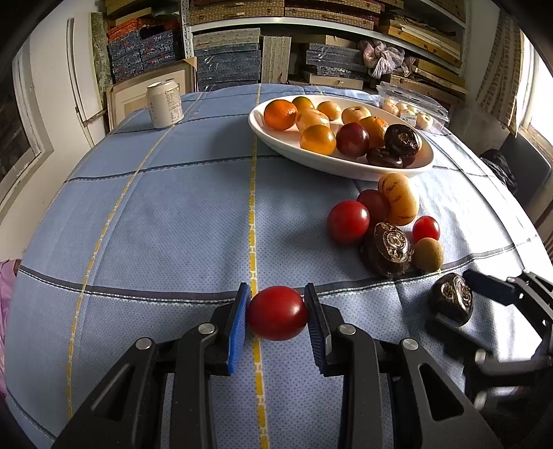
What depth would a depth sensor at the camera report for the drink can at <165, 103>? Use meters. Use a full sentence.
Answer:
The range from the camera to the drink can at <165, 103> is 0.283 metres.
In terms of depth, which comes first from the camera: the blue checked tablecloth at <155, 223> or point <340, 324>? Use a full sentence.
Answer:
Of the blue checked tablecloth at <155, 223> and point <340, 324>, the lower depth value goes to point <340, 324>.
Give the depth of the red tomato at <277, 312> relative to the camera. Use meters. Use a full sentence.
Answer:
From where the picture was taken, the red tomato at <277, 312> is about 0.100 metres away.
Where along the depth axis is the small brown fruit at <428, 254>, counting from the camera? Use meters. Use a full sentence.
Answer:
The camera sees the small brown fruit at <428, 254> at a depth of 0.132 metres.
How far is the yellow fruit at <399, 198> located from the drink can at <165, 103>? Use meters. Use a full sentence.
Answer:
In the real scene, the yellow fruit at <399, 198> and the drink can at <165, 103> are separated by 0.381 metres, point to point.
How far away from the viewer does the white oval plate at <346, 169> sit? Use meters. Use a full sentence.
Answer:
The camera depth at the white oval plate at <346, 169> is 0.177 metres.
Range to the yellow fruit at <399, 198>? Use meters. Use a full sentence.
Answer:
The yellow fruit at <399, 198> has a depth from the camera of 0.146 metres.
